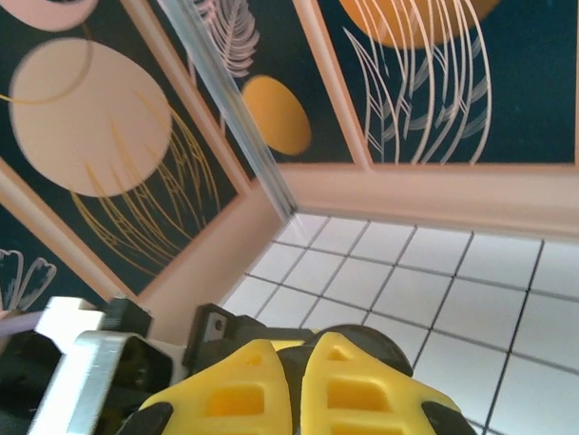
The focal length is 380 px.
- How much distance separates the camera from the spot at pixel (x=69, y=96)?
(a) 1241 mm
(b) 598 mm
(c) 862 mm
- b
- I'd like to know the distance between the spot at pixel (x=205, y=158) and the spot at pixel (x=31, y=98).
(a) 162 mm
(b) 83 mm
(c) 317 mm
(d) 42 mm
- c
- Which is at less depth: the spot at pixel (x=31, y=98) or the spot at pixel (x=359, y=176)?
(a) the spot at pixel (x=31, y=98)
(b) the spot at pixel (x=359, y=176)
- a
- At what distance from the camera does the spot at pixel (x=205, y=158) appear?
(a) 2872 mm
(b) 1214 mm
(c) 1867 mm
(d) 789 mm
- d
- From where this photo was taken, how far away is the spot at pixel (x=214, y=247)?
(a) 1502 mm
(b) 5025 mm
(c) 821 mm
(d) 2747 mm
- c
